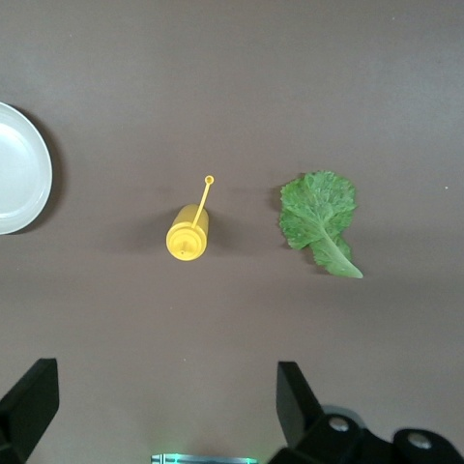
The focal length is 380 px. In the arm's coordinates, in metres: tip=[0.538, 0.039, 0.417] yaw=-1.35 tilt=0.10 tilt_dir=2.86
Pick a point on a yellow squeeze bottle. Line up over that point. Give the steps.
Yellow squeeze bottle: pixel (186, 241)
Where the gripper would land: (195, 237)
Gap right in the picture ≈ -0.012 m
Gap up in the picture ≈ -0.003 m
Picture right, in the arm's axes = (cos(yaw), sin(yaw)) = (cos(-1.35), sin(-1.35)) = (0.219, -0.976)
Picture up, in the arm's axes = (-sin(yaw), cos(yaw)) = (0.976, 0.219)
Move = gap right × picture right + gap up × picture up = -0.012 × (0.219, -0.976) + (-0.003) × (0.976, 0.219) = (-0.006, 0.011) m
Goal = tip + move = (0.538, 0.039) + (-0.006, 0.011) = (0.532, 0.050) m
Length of the move = √((-0.006)² + 0.011²) = 0.013 m
Already lined up (within 0.02 m)? 0.013 < 0.02, so yes
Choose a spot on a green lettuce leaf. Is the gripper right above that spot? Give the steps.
Green lettuce leaf: pixel (319, 205)
Where the gripper would land: (195, 237)
Gap right in the picture ≈ 0.173 m
Gap up in the picture ≈ 0.019 m
Picture right, in the arm's axes = (cos(yaw), sin(yaw)) = (cos(-1.35), sin(-1.35)) = (0.219, -0.976)
Picture up, in the arm's axes = (-sin(yaw), cos(yaw)) = (0.976, 0.219)
Move = gap right × picture right + gap up × picture up = 0.173 × (0.219, -0.976) + 0.019 × (0.976, 0.219) = (0.056, -0.165) m
Goal = tip + move = (0.538, 0.039) + (0.056, -0.165) = (0.594, -0.126) m
Length of the move = √(0.056² + (-0.165)²) = 0.174 m
Lined up (within 0.02 m)? 0.174 ≥ 0.02, so no
